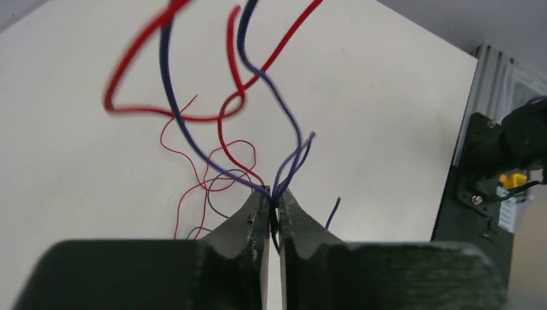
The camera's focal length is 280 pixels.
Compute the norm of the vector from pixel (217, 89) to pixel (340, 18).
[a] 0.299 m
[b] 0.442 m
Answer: a
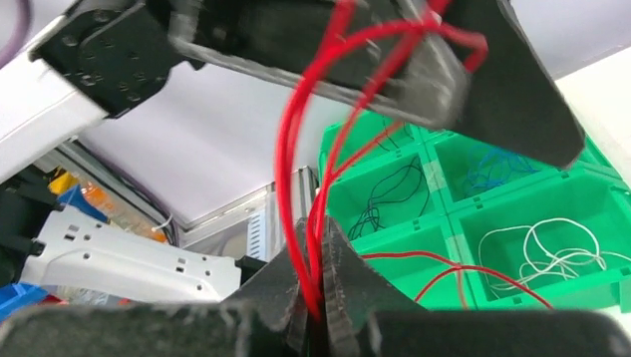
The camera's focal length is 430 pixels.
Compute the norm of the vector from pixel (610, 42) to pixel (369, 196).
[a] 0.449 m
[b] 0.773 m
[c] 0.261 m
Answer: a
